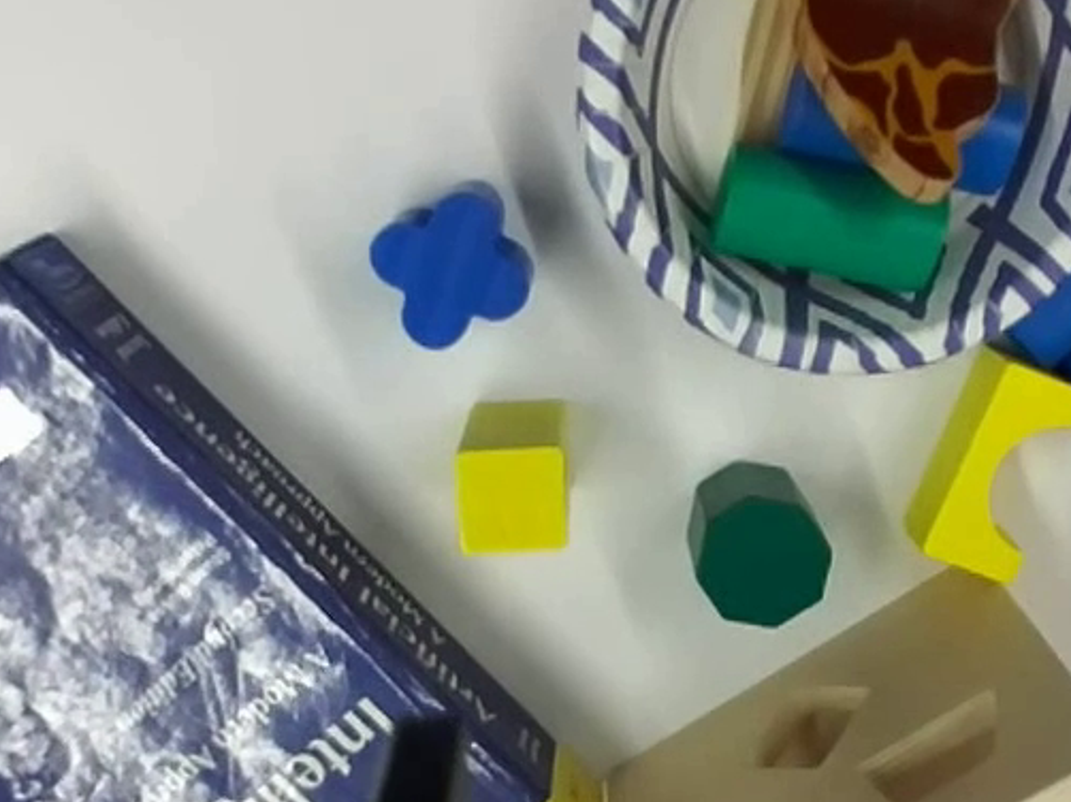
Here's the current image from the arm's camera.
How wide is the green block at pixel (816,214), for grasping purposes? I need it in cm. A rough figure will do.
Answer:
About 3 cm.
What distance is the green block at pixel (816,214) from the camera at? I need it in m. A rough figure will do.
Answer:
About 0.42 m.
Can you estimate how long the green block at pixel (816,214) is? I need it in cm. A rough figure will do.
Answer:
About 6 cm.
